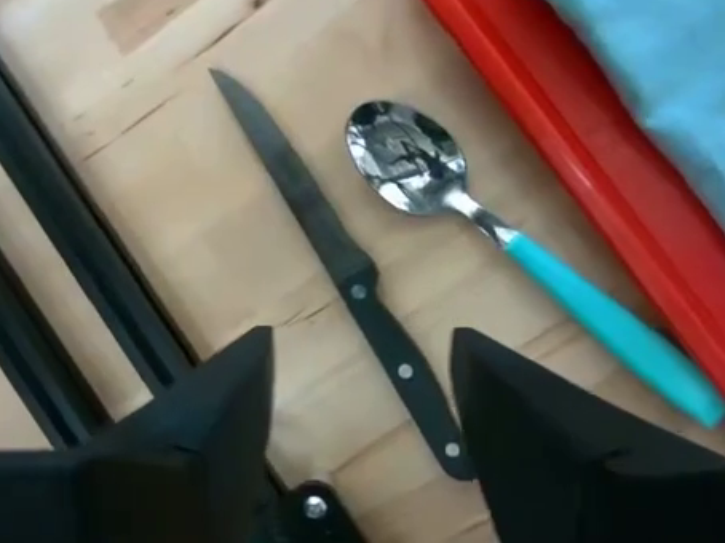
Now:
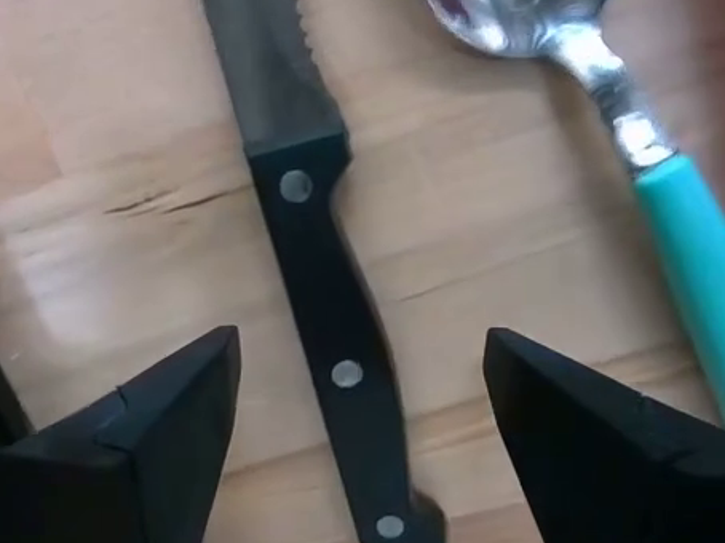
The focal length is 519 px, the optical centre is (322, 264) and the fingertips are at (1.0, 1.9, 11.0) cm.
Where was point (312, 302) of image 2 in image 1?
[380, 342]
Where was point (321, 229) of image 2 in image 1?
[375, 307]
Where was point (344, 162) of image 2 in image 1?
[376, 275]
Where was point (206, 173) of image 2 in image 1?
[319, 296]
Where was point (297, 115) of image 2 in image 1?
[350, 259]
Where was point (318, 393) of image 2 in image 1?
[396, 389]
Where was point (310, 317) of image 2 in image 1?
[381, 349]
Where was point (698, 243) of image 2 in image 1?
[543, 268]
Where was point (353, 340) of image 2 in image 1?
[404, 355]
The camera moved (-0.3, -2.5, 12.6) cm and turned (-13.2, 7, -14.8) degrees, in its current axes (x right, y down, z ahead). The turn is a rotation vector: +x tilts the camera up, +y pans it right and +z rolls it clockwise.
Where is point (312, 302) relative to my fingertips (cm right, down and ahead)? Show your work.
Same point in image 1: (380, 342)
Lens distortion: small
Corrected for the turn = (380, 342) rotated by (13.2, -7, 14.8) degrees = (310, 227)
Parallax in y = 227 - 302 = -75 px
Pixels from centre = 227 - 264 = -37 px
Depth = (focal length * move down - pixels from centre * move ahead) / parallax = (519 * (-2.5) - (-37) * 12.6) / (-75) = (-1297.5 - (-466.2)) / (-75) = -831.3 / (-75) = 11.1 cm
Right of the camera = (x - centre x) * depth / focal length = (312 - 322) * 11.1 / 519 = -0.2 cm
Down from the camera = (y - centre y) * depth / focal length = (302 - 264) * 11.1 / 519 = 0.8 cm
From the fingertips = (right, down, depth) - fingertips = (-0.2, 0.8, 11.1) - (1.0, 1.9, 11.0) = (-1.2, -1.1, 0.1) cm
Would closing now pinch that exact spot? maybe
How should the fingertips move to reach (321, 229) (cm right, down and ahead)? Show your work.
Same point in image 1: (375, 307)
Lens distortion: small
Corrected for the turn = (375, 307) rotated by (13.2, -7, 14.8) degrees = (315, 192)
Parallax in y = 192 - 229 = -37 px
Pixels from centre = 192 - 264 = -72 px
Depth = (focal length * move down - pixels from centre * move ahead) / parallax = (519 * (-2.5) - (-72) * 12.6) / (-37) = (-1297.5 - (-907.2)) / (-37) = -390.3 / (-37) = 10.5 cm
Right of the camera = (x - centre x) * depth / focal length = (321 - 322) * 10.5 / 519 = 0.0 cm
Down from the camera = (y - centre y) * depth / focal length = (229 - 264) * 10.5 / 519 = -0.7 cm
From the fingertips = (right, down, depth) - fingertips = (0.0, -0.7, 10.5) - (1.0, 1.9, 11.0) = (-1.0, -2.6, -0.5) cm
Would closing now pinch that exact spot? no
